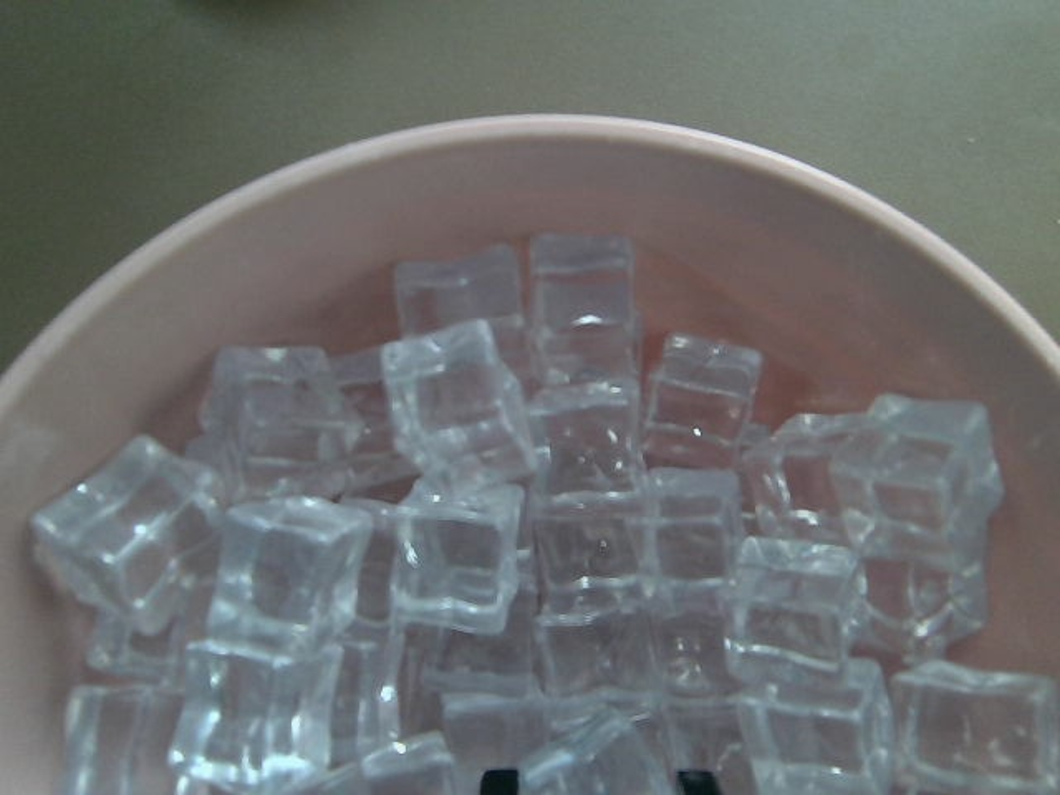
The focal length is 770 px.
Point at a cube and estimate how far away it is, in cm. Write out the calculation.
Position in the image: (704, 380)
Opposite edges: (684, 466), (712, 342)
Size in the image = sqrt((712 - 684)^2 + (466 - 342)^2) = 127 px
Actual size: about 2.7 cm
Depth = focal length * actual size / size in the image = 770 * 2.7 / 127 = 16.4 cm
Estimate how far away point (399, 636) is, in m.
0.149
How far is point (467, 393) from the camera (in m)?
0.146
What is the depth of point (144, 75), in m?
0.209
